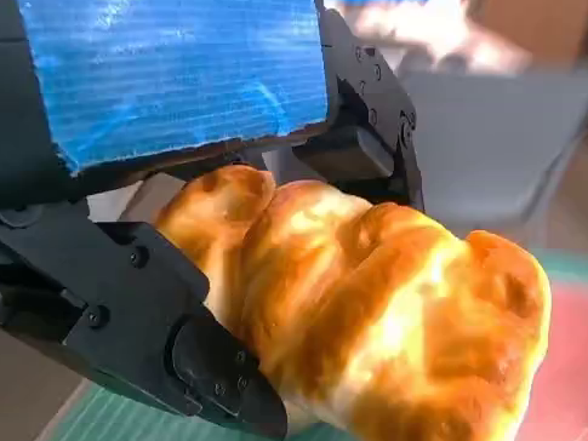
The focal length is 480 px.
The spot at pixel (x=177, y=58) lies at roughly 2.7 in from the camera.
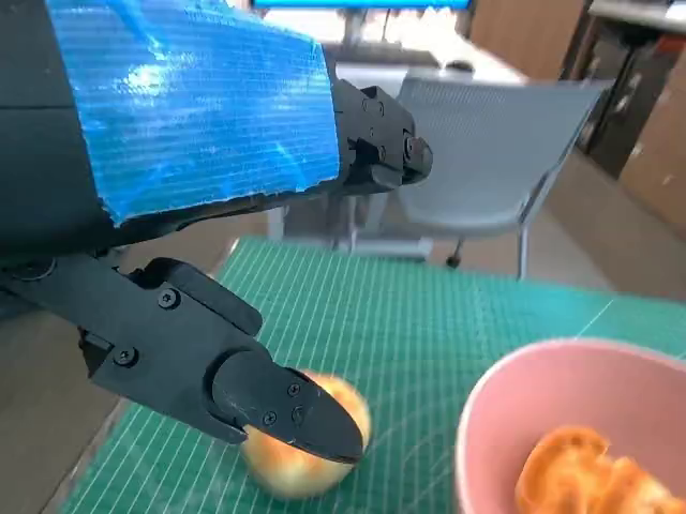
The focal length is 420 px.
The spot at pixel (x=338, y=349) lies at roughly 13.9 in from the camera.
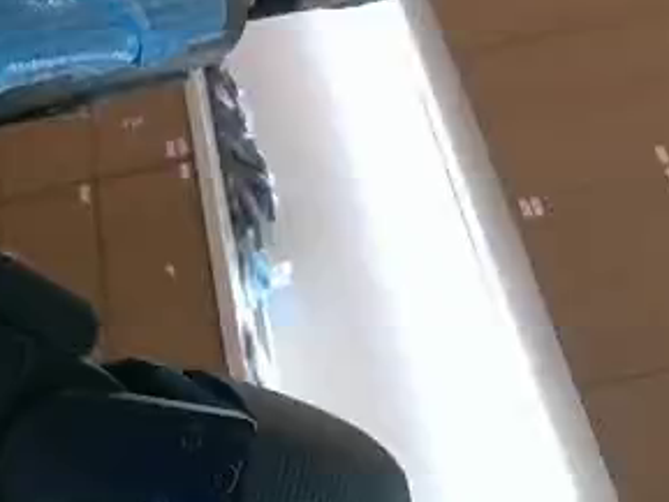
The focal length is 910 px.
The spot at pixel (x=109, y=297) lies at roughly 81.0 in from the camera.
